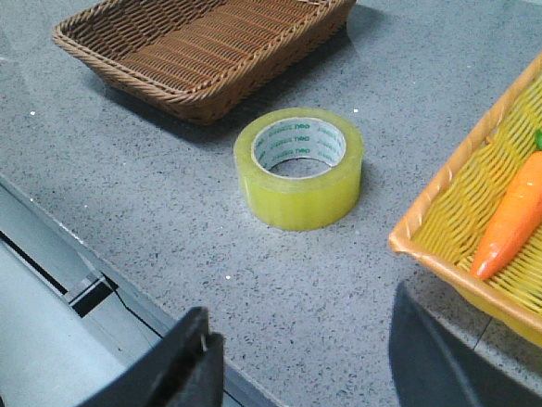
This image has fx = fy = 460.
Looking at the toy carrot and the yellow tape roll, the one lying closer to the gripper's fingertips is the yellow tape roll.
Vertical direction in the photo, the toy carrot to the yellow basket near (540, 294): down.
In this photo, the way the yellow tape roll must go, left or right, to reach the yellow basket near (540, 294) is right.
